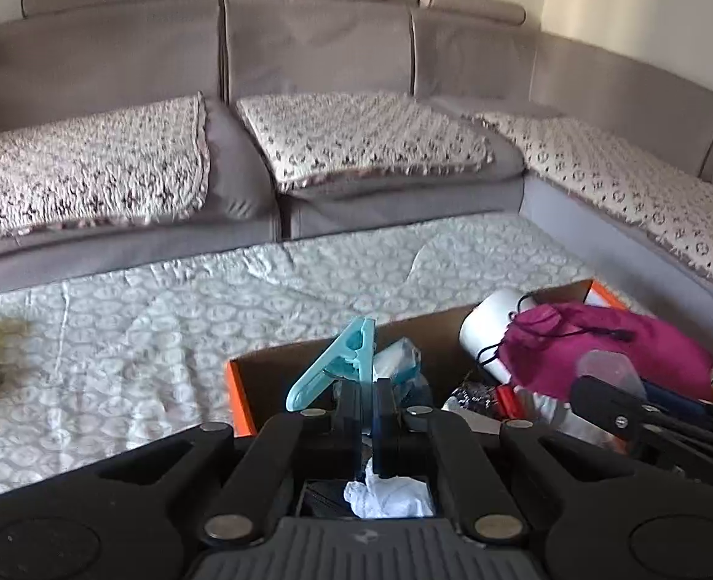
Locate the box and estimate the distance from the camera (centimetres). Format: JSON
Answer: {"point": [239, 388], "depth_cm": 18.6}
Find the patterned tablecloth and give the pixel. Format: JSON
Answer: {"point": [119, 331]}
Tell me the distance from the viewpoint to the spot at 70,69. (in centimetres) Format: JSON
Answer: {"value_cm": 92.5}
Where in the image do you see the clip, and how far from the camera (in centimetres)? Format: JSON
Answer: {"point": [334, 371], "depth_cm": 13.8}
